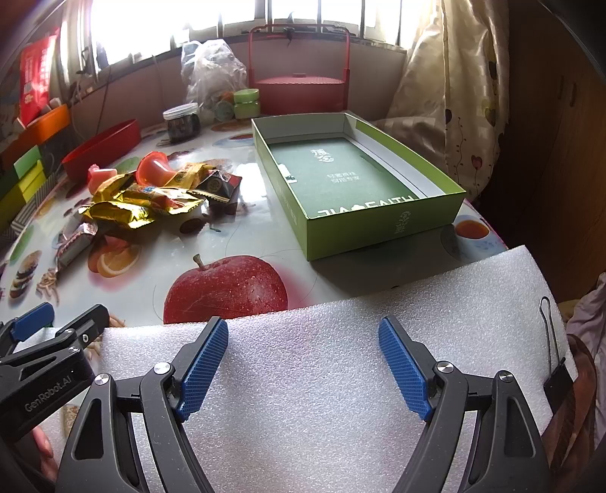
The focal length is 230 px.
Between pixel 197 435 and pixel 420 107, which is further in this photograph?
pixel 420 107

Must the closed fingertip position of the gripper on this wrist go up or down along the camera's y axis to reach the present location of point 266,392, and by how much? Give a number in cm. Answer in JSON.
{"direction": "down", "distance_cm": 2.9}

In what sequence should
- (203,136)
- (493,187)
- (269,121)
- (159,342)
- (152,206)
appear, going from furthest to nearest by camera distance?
(493,187), (203,136), (269,121), (152,206), (159,342)

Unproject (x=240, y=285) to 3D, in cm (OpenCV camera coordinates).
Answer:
(-4.0, 1.8, 14.7)

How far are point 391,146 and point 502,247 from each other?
0.555 feet

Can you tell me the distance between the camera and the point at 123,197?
19.8cm

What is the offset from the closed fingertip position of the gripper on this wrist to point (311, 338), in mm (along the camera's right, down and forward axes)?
(4, 6, -11)

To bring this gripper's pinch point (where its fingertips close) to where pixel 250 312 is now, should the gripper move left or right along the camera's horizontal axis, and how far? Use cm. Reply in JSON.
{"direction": "left", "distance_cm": 3.2}

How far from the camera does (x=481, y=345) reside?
10.5 cm

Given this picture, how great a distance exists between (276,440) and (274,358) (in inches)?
1.71

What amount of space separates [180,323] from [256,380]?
2.44 inches

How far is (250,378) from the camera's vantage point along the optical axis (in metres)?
0.103

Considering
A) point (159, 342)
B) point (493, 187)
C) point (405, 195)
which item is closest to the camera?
point (159, 342)

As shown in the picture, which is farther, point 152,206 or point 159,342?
point 152,206

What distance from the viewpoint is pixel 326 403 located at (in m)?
0.095

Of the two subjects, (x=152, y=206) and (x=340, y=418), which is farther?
(x=152, y=206)

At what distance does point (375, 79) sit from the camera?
55.6cm

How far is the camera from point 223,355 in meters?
0.111

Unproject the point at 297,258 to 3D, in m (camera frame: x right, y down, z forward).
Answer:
(-0.004, 0.000, 0.161)

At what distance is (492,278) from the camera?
13.5cm

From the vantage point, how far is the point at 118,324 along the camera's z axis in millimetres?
121

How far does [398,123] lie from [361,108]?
0.486 feet

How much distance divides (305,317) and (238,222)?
10.1 centimetres

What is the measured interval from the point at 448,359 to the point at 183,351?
0.133 metres

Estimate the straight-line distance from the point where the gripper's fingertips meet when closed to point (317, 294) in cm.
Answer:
2.1

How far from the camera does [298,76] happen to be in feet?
1.372

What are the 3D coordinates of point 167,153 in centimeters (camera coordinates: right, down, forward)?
(-22.2, -17.1, 30.8)
